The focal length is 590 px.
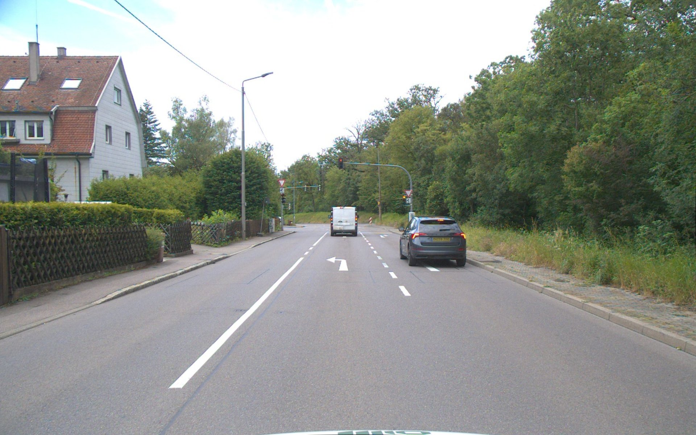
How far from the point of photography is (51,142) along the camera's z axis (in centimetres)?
3703

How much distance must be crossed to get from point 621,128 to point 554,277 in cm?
1167

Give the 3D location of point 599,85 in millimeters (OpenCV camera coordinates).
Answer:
(11788, -5903, 28098)

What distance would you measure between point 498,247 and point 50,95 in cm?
3165

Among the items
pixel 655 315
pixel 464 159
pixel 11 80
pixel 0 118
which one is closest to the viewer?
pixel 655 315

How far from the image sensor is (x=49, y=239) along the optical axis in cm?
1216

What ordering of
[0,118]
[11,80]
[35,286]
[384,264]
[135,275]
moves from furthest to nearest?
[11,80]
[0,118]
[384,264]
[135,275]
[35,286]

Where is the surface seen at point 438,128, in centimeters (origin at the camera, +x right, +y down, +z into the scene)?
(1029, -980, 7064)

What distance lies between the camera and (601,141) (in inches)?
883

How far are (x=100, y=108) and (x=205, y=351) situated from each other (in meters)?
36.5

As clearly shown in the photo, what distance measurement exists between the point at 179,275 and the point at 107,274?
192 centimetres

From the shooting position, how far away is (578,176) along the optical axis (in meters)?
23.1

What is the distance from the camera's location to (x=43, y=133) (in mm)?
39735

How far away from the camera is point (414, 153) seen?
71.6 metres

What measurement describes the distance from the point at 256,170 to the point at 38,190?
2370 centimetres

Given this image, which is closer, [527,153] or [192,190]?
[527,153]

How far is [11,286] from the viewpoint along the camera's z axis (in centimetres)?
1059

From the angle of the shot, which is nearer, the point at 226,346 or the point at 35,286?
the point at 226,346

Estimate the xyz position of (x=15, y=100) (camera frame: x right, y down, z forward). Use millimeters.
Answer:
(-22065, -7080, 38192)

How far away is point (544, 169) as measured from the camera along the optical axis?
27567 mm

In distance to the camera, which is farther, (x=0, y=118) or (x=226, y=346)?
(x=0, y=118)

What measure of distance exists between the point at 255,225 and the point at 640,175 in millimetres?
23741

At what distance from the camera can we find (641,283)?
11157mm
